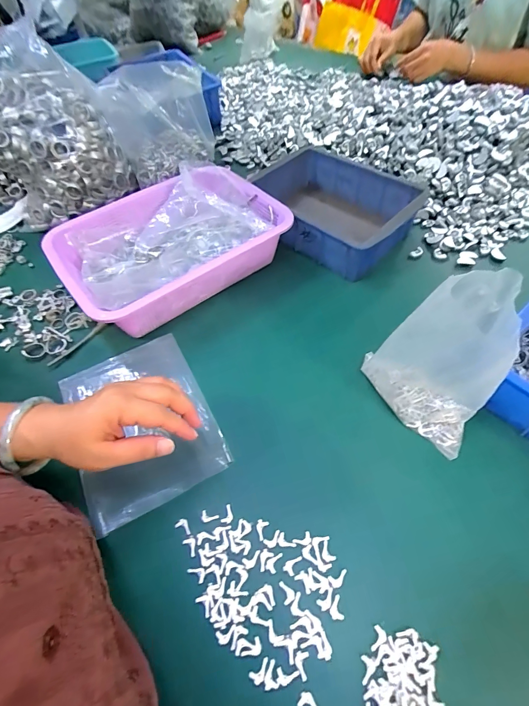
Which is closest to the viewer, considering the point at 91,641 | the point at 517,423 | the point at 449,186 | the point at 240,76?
the point at 91,641

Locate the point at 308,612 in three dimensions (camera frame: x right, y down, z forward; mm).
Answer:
(37, 215, 286)

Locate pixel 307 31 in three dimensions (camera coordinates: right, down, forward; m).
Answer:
(0.254, -1.891, 2.025)

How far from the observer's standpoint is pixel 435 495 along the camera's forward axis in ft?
1.101

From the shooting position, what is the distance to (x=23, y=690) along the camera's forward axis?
6.86 inches

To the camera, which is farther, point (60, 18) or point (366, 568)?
point (60, 18)

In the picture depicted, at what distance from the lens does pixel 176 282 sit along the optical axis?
40.8 centimetres

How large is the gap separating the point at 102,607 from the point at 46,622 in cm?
5.1

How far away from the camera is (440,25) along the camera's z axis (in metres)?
0.871

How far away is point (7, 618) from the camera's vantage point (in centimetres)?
18.6

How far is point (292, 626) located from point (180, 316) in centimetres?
36.9

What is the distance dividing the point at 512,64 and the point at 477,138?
1.489 ft

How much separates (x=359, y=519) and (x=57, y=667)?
24.7cm

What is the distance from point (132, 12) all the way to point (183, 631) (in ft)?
5.092

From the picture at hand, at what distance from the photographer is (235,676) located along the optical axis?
265 mm

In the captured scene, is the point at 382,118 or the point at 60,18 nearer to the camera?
the point at 382,118

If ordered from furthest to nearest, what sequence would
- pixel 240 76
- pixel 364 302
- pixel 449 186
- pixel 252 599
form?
pixel 240 76, pixel 449 186, pixel 364 302, pixel 252 599

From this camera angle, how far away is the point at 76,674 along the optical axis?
0.197 meters

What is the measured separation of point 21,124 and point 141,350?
1.266ft

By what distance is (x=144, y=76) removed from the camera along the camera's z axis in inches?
20.62

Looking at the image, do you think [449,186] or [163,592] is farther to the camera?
[449,186]

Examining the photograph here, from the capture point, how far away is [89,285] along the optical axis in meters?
0.453

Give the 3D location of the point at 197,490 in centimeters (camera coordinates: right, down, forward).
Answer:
(-6.8, 13.9, 34.8)
